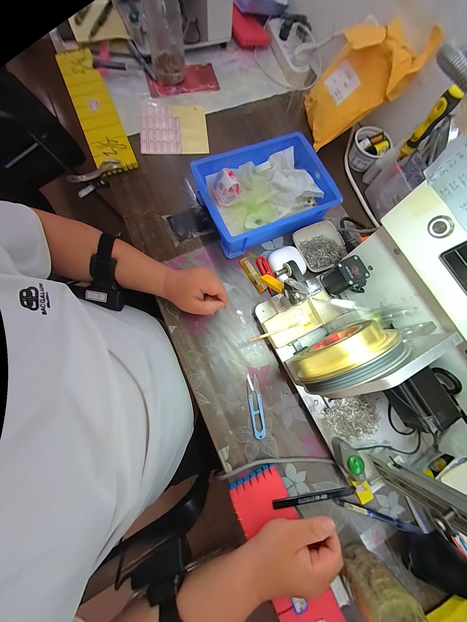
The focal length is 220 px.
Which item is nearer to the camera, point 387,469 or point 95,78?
point 387,469

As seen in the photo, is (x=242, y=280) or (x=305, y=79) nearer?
(x=242, y=280)

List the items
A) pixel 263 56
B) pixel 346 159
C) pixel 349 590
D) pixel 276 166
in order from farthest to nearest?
pixel 263 56 > pixel 346 159 > pixel 276 166 > pixel 349 590

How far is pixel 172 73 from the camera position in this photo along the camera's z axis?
0.547 meters

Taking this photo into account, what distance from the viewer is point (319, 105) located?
504 mm

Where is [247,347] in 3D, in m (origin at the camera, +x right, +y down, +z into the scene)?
(0.026, 0.069, 0.407)

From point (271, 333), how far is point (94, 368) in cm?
25.4

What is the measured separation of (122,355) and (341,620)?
18.55 inches

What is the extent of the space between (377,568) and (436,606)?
5.69 inches

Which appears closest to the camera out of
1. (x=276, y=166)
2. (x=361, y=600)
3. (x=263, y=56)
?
(x=361, y=600)

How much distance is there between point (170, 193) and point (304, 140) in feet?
0.983

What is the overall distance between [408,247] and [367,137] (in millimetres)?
416

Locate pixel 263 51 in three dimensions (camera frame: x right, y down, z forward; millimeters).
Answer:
(80, -703, 594)

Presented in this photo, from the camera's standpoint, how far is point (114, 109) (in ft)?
1.729

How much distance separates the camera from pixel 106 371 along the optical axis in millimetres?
265

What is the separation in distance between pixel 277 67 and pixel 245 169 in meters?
0.320

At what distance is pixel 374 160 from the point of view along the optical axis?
1.583 feet

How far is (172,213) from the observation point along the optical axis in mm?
490

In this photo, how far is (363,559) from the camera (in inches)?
12.38

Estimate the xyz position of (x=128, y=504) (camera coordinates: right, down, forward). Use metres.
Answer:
(-0.119, 0.221, 0.250)

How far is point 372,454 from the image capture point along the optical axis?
351mm

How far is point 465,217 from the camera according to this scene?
189 mm

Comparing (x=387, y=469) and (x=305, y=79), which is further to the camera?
(x=305, y=79)
